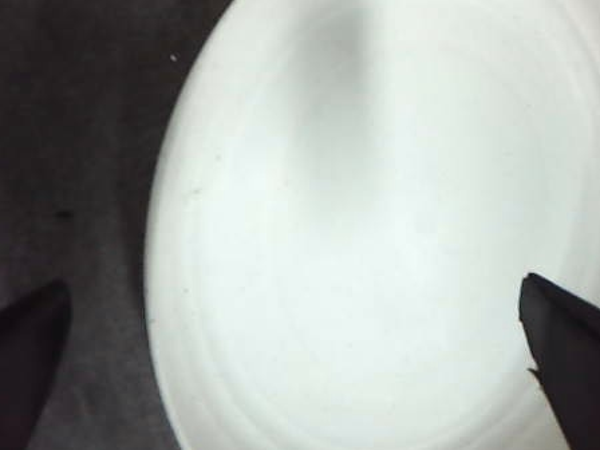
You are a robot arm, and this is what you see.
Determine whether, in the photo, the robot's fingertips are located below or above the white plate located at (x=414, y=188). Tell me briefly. In the photo, the robot's fingertips are below the white plate located at (x=414, y=188).
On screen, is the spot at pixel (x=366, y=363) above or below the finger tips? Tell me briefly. The spot at pixel (x=366, y=363) appears below the finger tips in the photo.
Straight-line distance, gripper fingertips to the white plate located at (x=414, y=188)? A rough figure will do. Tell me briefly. 86 millimeters in a straight line.
